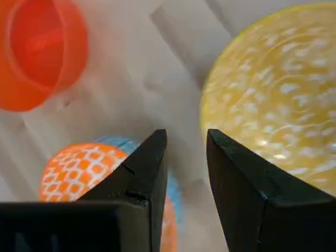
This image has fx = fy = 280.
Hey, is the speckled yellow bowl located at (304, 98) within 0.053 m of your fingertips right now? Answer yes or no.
no
